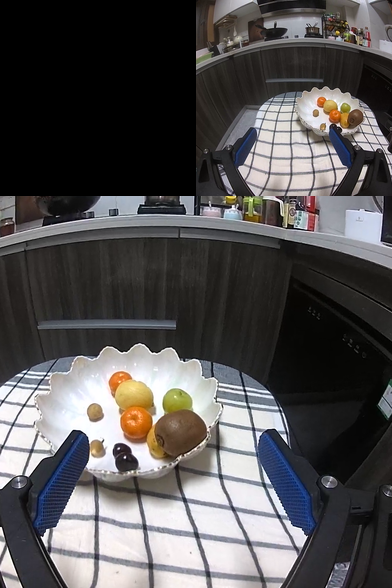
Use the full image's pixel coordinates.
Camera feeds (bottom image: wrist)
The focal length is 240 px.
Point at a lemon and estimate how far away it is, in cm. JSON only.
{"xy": [133, 395], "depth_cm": 37.0}
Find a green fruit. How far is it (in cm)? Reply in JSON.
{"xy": [177, 401], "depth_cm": 36.7}
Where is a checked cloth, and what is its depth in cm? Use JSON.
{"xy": [154, 533], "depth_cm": 23.3}
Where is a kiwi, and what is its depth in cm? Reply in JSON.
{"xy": [181, 431], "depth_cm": 27.0}
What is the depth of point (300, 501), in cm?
6.4
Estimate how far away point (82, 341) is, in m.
0.936
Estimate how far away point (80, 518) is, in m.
0.238
